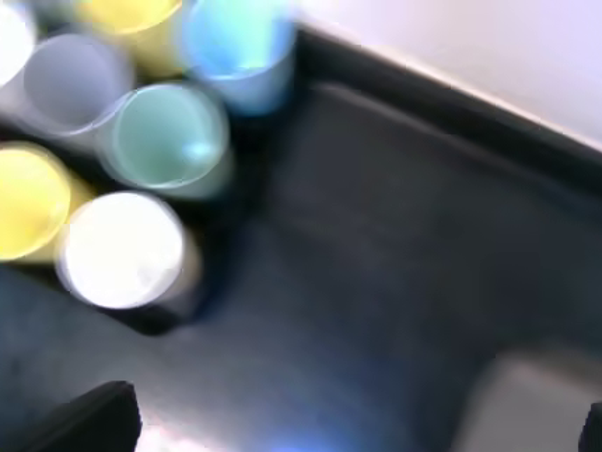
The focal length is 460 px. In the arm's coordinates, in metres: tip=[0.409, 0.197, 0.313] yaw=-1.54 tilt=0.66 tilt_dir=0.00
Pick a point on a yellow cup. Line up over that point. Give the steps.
Yellow cup: at (17, 195)
Going straight down, the gripper lands at: (354, 355)
Gap right in the image: about -0.247 m
Gap up in the image: about 0.111 m
Image right, in the arm's axes = (cos(yaw), sin(yaw)) = (cos(-1.54), sin(-1.54)) = (0.031, -1.000)
Image up, in the arm's axes = (-sin(yaw), cos(yaw)) = (1.000, 0.031)
Move = gap right * image right + gap up * image up = -0.247 * (0.031, -1.000) + 0.111 * (1.000, 0.031) = (0.103, 0.250) m
New position = tip + move = (0.409, 0.197) + (0.103, 0.250) = (0.512, 0.447) m
Distance to move = sqrt(0.103^2 + 0.250^2) = 0.270 m
Lined up before moving (within 0.02 m)? 0.270 >= 0.02, so no
